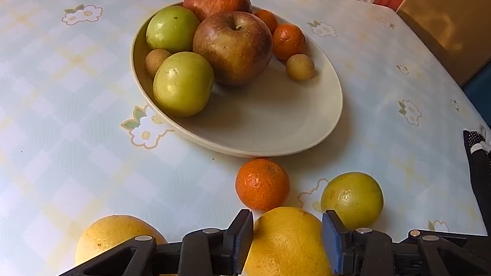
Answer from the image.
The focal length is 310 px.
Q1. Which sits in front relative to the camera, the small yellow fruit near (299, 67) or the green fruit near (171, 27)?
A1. green fruit

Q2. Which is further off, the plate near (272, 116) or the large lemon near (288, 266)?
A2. plate

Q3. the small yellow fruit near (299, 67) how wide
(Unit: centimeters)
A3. 2.9

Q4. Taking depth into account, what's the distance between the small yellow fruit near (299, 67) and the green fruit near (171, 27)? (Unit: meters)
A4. 0.128

